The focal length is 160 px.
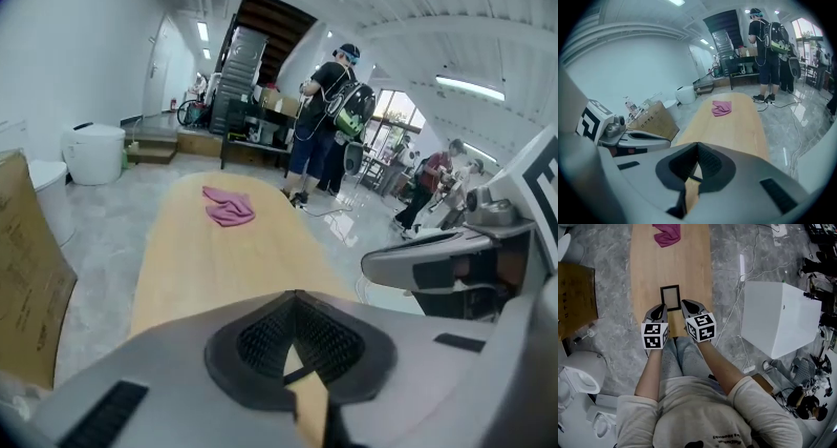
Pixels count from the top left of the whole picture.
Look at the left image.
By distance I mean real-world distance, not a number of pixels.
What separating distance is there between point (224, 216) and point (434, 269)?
1.588 feet

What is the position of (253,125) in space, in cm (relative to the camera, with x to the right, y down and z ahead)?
(-44.7, -161.3, 232.3)

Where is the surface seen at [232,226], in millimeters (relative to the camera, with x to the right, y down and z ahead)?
(-137, 8, 469)

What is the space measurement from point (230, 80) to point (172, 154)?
1.327 m

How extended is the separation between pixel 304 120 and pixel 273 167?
1305 millimetres

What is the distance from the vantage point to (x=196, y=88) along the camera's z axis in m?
4.504

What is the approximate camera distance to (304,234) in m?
0.535

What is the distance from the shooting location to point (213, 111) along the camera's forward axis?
1.924 metres

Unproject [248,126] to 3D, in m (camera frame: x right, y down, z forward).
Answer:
(-0.538, -1.607, 2.341)

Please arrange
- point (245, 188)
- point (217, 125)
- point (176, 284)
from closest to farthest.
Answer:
point (176, 284), point (245, 188), point (217, 125)

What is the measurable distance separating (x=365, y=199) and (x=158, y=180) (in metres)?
3.154

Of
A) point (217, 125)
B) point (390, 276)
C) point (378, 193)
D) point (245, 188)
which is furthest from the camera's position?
point (378, 193)

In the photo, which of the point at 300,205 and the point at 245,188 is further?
the point at 300,205

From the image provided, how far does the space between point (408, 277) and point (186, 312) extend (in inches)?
12.97

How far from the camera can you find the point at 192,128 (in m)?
2.171

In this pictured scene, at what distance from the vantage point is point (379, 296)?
3.274ft

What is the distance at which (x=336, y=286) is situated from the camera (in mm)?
394

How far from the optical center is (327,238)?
1.360 m

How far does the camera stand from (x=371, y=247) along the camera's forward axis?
1.456 metres

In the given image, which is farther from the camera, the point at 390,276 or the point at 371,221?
the point at 371,221

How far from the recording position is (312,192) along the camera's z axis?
6.897ft

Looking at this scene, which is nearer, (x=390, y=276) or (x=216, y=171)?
(x=390, y=276)

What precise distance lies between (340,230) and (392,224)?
1.305m
